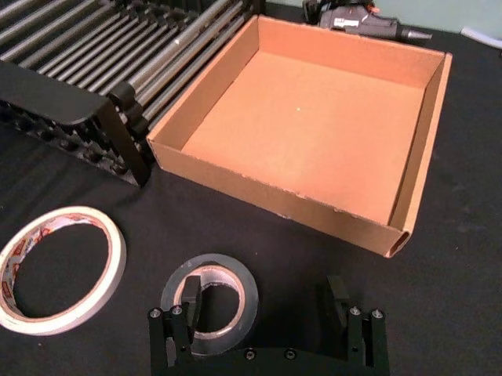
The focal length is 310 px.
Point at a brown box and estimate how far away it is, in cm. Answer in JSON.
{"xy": [307, 121], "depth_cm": 29.6}
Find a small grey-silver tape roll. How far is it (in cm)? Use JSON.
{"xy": [216, 269], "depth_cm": 20.7}
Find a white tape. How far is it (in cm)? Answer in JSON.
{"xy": [16, 250], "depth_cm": 23.0}
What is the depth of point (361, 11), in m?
0.341
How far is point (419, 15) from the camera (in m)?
0.368
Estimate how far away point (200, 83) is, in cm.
27.9
